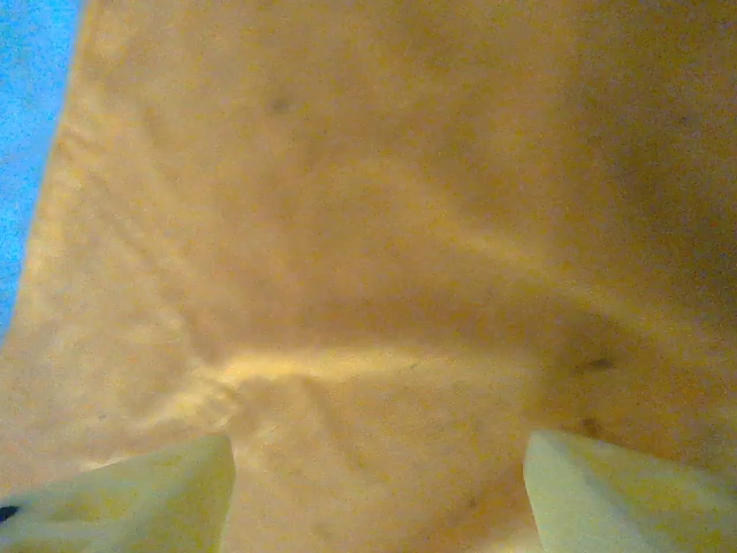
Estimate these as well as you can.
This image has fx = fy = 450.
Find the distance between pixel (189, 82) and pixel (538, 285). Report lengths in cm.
11cm
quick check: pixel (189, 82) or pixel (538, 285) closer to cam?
pixel (538, 285)
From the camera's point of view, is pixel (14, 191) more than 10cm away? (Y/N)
Y
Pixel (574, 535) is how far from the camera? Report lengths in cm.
7cm
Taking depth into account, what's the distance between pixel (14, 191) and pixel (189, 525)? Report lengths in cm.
20cm
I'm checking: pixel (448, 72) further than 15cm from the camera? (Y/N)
N
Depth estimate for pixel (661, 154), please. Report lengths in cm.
7cm
